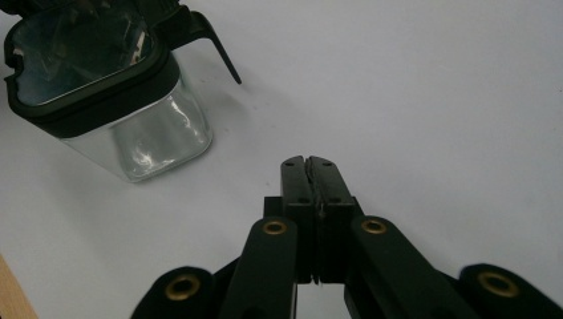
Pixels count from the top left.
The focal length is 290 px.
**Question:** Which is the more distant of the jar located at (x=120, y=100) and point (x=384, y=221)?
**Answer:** the jar located at (x=120, y=100)

